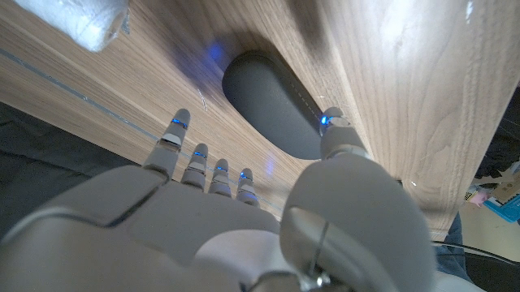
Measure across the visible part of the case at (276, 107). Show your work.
True size ≈ 7.5 cm
Endpoints: (255, 129), (301, 83)
Size in the image = √((301 − 255)² + (129 − 83)²) = 65 px
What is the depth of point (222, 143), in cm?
33.0
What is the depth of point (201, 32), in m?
0.157
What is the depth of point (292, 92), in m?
0.168
